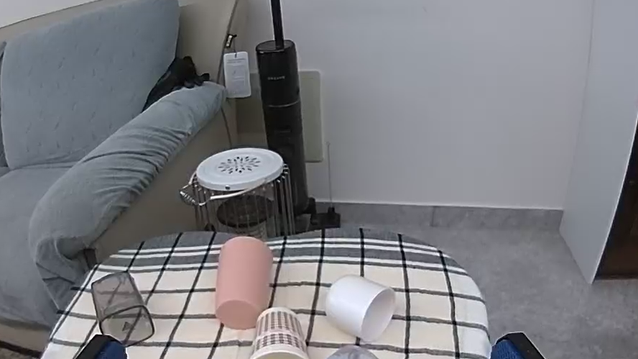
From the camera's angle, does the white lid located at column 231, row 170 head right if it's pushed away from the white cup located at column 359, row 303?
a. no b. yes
a
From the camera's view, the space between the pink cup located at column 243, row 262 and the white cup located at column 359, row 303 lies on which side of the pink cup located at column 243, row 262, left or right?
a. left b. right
b
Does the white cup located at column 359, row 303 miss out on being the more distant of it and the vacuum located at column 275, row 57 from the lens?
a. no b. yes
b
